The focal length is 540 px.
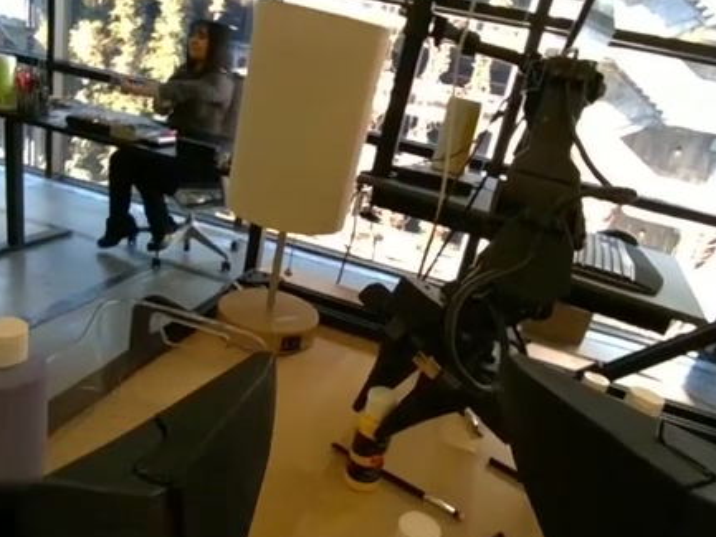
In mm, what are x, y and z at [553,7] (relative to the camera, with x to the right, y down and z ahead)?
(1082, -1452, 3039)

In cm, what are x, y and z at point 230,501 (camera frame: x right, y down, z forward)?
(-1.9, 3.4, 7.7)

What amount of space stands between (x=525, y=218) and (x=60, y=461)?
433 mm

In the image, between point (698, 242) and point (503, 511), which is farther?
point (698, 242)

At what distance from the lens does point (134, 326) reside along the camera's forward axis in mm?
650

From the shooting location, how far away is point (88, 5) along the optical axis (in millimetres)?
3483

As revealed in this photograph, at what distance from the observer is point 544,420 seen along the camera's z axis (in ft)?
0.287

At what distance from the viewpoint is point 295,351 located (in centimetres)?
70.6

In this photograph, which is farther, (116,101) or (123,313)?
(116,101)

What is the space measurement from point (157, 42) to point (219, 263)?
1.567 m

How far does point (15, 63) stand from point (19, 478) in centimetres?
236.5

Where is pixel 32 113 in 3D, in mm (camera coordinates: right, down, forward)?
(-1349, -643, 2162)

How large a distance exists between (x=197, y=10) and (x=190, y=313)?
3.251 metres

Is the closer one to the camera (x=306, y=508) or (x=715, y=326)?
(x=306, y=508)

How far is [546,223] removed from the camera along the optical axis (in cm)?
40.3

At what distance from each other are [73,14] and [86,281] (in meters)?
2.082

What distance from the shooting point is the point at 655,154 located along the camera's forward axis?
3.110 metres

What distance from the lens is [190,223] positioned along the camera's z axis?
10.878ft

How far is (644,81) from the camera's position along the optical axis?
3.026 metres

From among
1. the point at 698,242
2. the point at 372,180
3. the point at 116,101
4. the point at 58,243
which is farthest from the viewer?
the point at 116,101

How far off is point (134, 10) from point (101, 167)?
1.060 m

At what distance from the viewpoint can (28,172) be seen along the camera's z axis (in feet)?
12.637

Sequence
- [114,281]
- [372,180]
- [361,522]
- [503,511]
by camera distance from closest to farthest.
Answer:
[361,522], [503,511], [372,180], [114,281]
